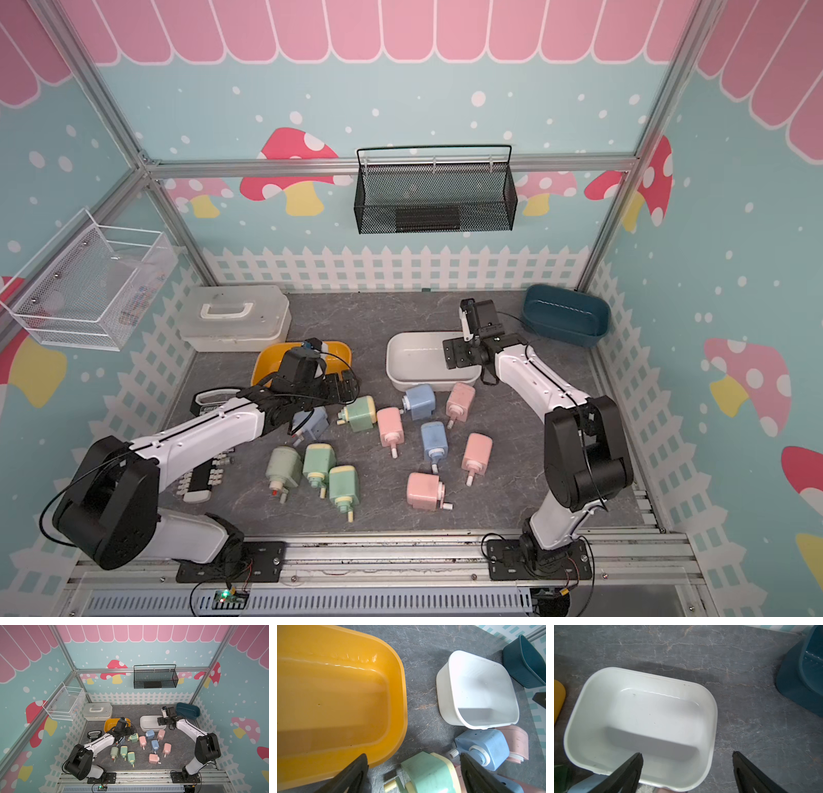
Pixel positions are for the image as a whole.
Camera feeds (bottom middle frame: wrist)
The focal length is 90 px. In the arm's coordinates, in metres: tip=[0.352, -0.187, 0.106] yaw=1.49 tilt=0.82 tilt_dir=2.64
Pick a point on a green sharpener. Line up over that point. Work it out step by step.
Green sharpener: pixel (428, 771)
Where the gripper would land: (393, 747)
Gap right in the image ≈ 0.031 m
Gap up in the image ≈ -0.021 m
Image right, in the arm's axes = (cos(yaw), sin(yaw)) = (cos(1.49), sin(1.49)) = (0.081, 0.997)
Image up, in the arm's axes = (-sin(yaw), cos(yaw)) = (-0.997, 0.081)
Move = gap right × image right + gap up × image up = 0.031 × (0.081, 0.997) + (-0.021) × (-0.997, 0.081) = (0.023, 0.029) m
Target = tip + move = (0.352, -0.187) + (0.023, 0.029) = (0.375, -0.158) m
Distance to move = √(0.023² + 0.029²) = 0.037 m
Lined up before the move (within 0.02 m)? 0.037 ≥ 0.02, so no
